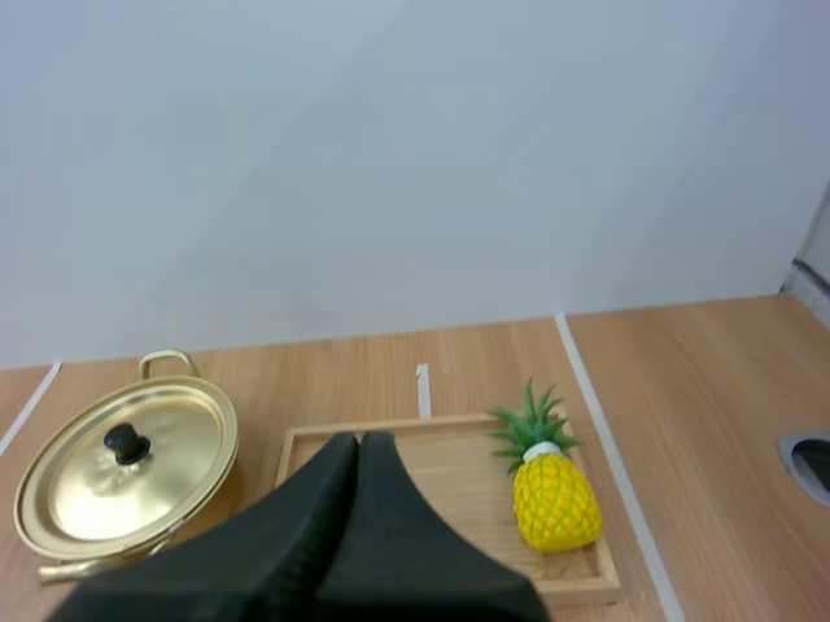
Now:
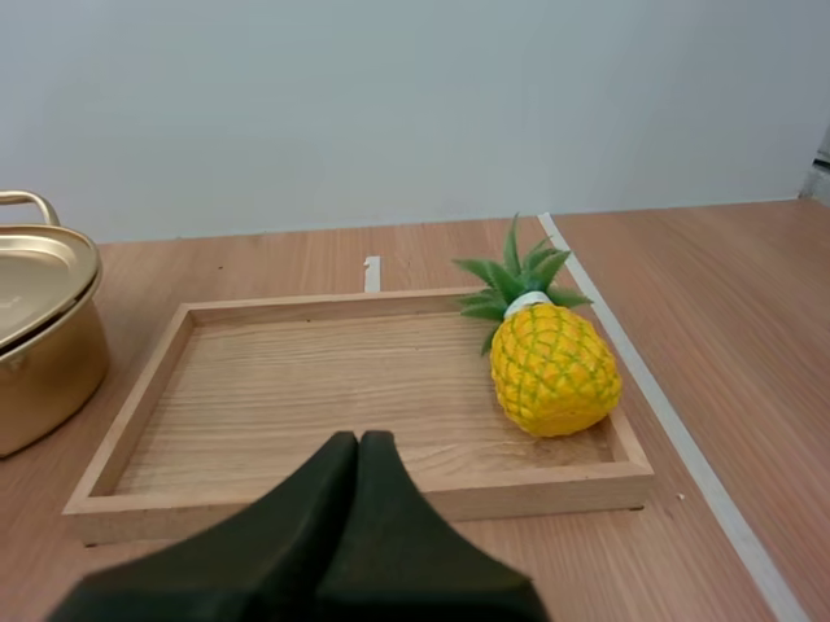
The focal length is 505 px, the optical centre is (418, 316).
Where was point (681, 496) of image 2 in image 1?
[642, 595]
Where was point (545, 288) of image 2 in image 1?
[552, 437]
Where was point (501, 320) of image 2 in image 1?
[521, 460]
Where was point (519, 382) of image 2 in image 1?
[531, 523]
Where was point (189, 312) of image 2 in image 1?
[295, 436]
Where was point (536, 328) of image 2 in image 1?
[542, 484]
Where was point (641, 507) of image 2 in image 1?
[614, 602]
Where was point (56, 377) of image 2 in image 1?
[220, 504]
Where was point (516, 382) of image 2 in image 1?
[529, 523]
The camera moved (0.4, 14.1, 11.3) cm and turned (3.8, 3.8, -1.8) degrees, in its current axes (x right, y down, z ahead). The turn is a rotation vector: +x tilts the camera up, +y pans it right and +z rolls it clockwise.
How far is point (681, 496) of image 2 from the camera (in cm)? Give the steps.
Match in image 1: (642, 595)
Lens distortion: small
Corrected for the turn = (642, 595) rotated by (-3.8, -3.8, 1.8) degrees = (602, 639)
Parallax in y = 639 - 496 = 143 px
Pixels from centre = 639 - 316 = 323 px
Depth = (focal length * move down - pixels from centre * move ahead) / parallax = (505 * 14.1 - 323 * 11.3) / 143 = (7120.5 - 3649.9) / 143 = 3470.6 / 143 = 24.3 cm
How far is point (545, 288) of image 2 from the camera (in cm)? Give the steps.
Match in image 1: (552, 437)
Lens distortion: small
Corrected for the turn = (552, 437) rotated by (-3.8, -3.8, 1.8) degrees = (514, 475)
Parallax in y = 475 - 288 = 187 px
Pixels from centre = 475 - 316 = 159 px
Depth = (focal length * move down - pixels from centre * move ahead) / parallax = (505 * 14.1 - 159 * 11.3) / 187 = (7120.5 - 1796.7) / 187 = 5323.8 / 187 = 28.5 cm
